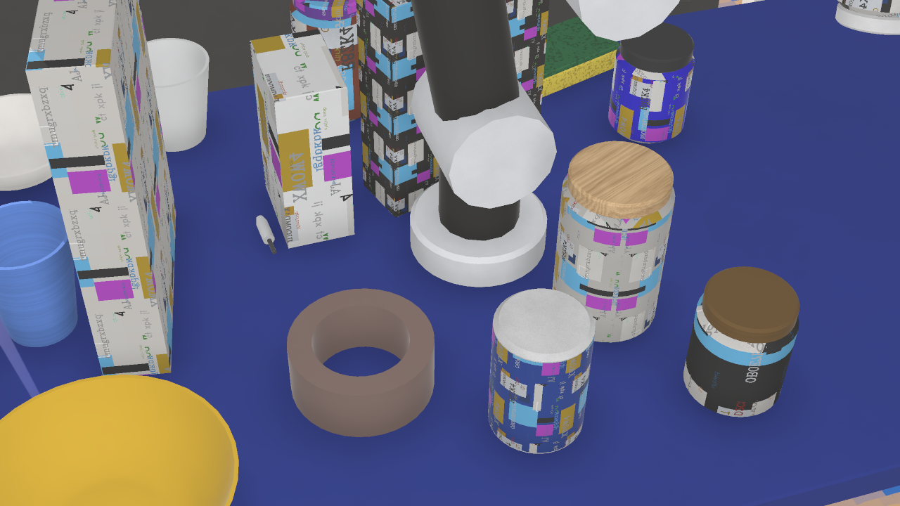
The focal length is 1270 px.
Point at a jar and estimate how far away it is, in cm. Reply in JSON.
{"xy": [652, 84], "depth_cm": 119.8}
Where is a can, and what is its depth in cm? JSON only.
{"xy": [539, 370], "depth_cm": 89.8}
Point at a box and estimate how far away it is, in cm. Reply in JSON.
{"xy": [304, 136], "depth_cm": 105.5}
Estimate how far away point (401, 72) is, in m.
1.061
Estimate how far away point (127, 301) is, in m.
0.962
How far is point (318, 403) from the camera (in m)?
0.962
